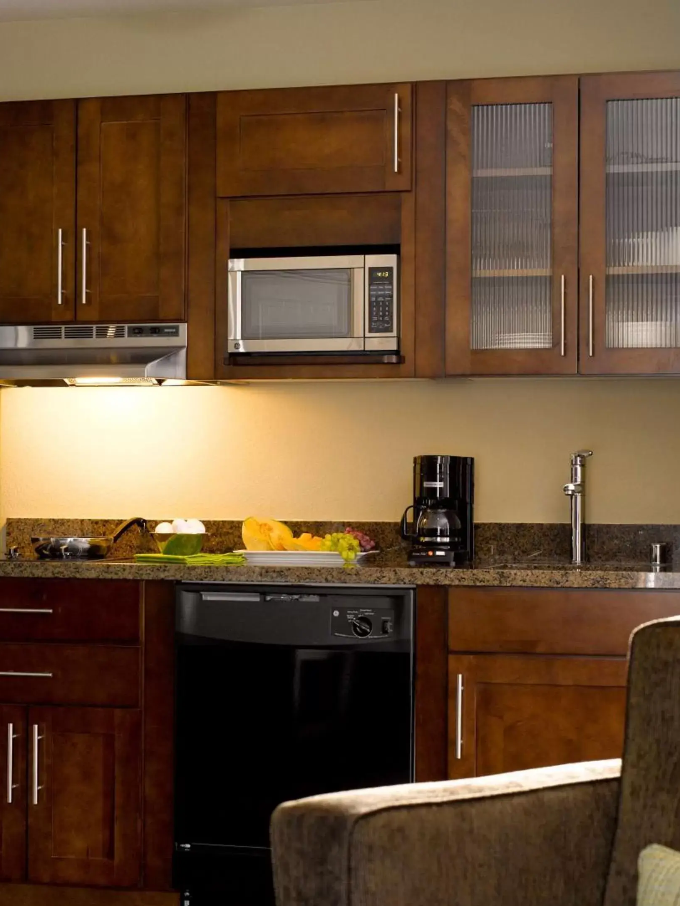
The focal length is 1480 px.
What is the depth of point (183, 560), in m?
4.00
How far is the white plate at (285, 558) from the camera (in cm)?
402.0
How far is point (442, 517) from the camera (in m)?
4.08
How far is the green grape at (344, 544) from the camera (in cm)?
402.3
